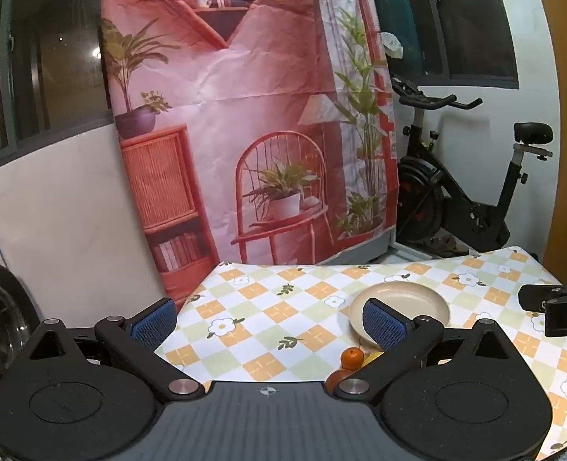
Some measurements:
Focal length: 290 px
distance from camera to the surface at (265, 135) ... 99.9 cm
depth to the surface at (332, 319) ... 54.5 cm
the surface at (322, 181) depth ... 120.1 cm
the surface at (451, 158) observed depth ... 149.5 cm
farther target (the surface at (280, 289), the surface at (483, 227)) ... the surface at (483, 227)
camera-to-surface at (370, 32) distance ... 113.8 cm
